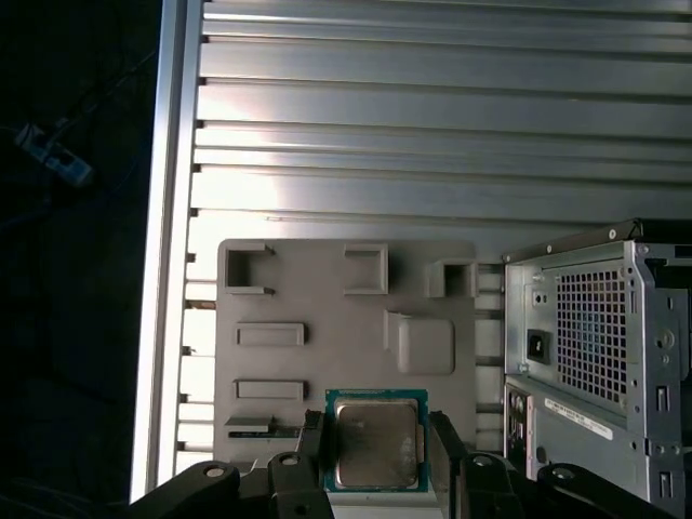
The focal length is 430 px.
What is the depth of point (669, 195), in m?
0.379
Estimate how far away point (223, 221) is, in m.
0.373
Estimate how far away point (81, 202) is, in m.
1.196
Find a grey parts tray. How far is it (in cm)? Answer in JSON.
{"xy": [318, 316], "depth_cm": 35.9}
